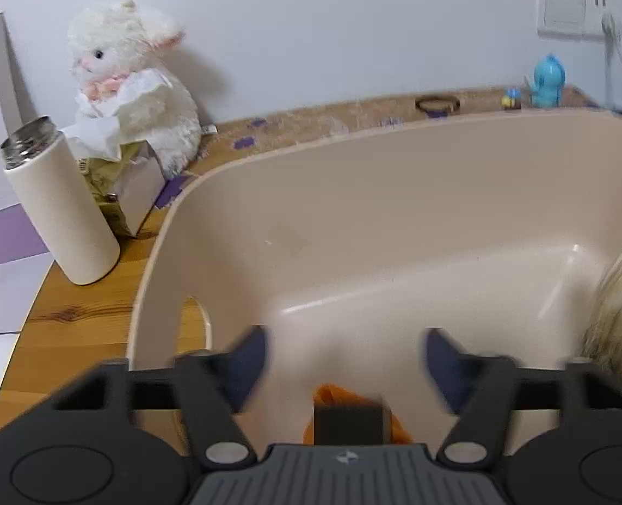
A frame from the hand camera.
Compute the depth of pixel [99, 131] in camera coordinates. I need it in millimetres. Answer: 360 millimetres
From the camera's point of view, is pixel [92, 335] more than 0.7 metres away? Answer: no
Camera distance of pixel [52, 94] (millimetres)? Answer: 492 millimetres
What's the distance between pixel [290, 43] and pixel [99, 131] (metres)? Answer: 0.272 metres
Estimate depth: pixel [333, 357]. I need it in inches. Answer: 9.9 inches
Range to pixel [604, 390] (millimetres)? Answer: 72 millimetres
